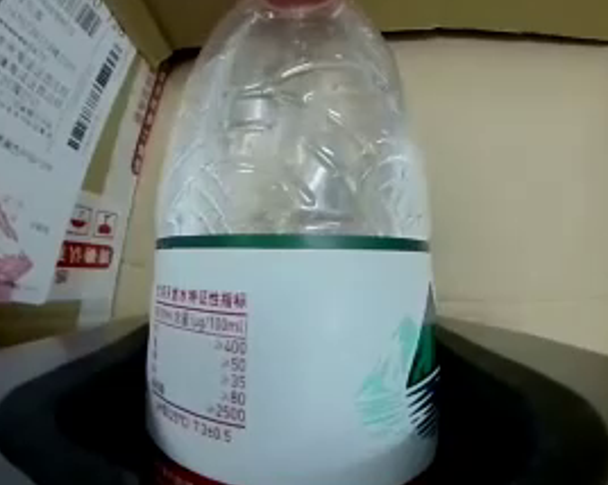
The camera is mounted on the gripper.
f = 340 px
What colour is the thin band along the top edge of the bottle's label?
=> The band is dark green.
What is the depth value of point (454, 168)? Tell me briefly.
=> The camera is 4.9 inches from point (454, 168).
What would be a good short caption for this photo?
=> Plastic bottle close up
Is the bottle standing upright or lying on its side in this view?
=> It appears upright, with its cap at the top of the view.
